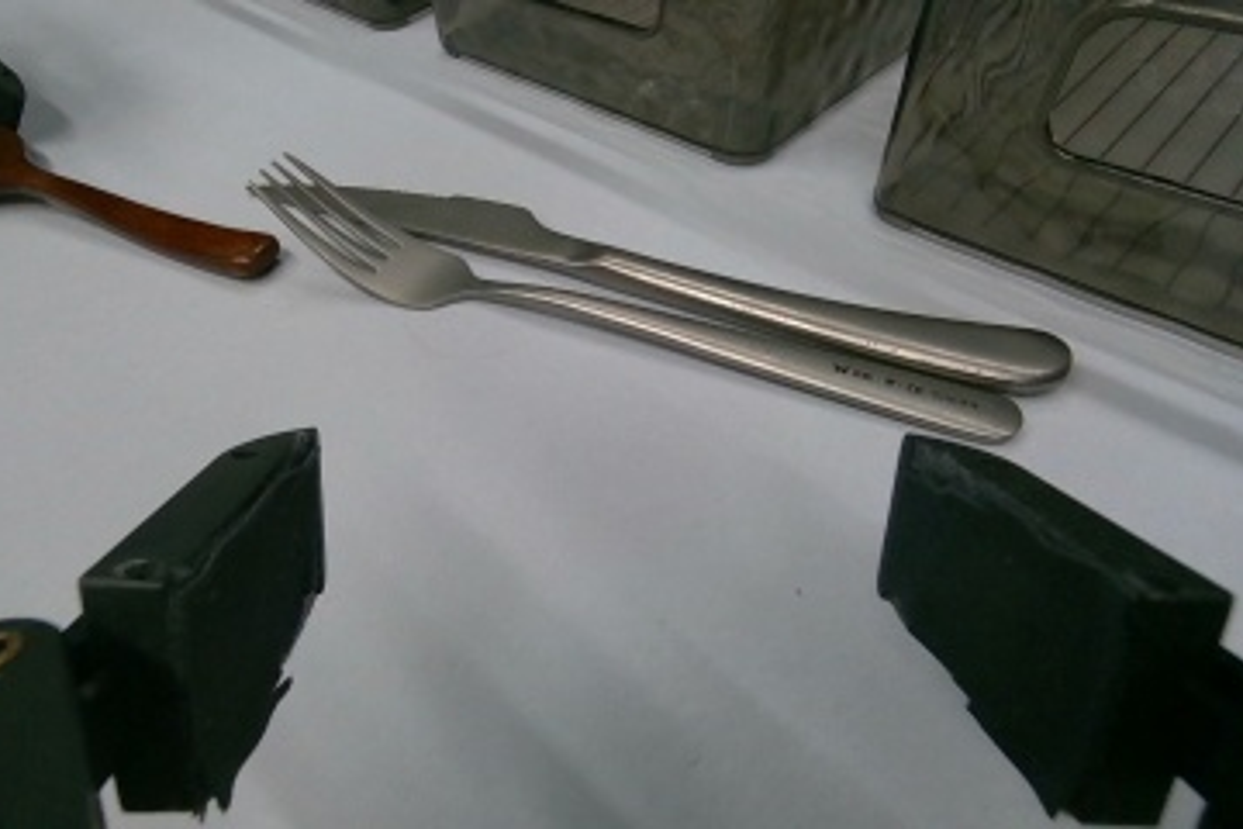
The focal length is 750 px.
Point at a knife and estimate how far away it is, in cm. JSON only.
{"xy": [1003, 357], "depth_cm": 15.9}
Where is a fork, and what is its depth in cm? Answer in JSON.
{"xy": [419, 278], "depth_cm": 20.2}
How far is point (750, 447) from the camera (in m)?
0.157
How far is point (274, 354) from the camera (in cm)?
19.4
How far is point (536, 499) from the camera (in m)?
0.155
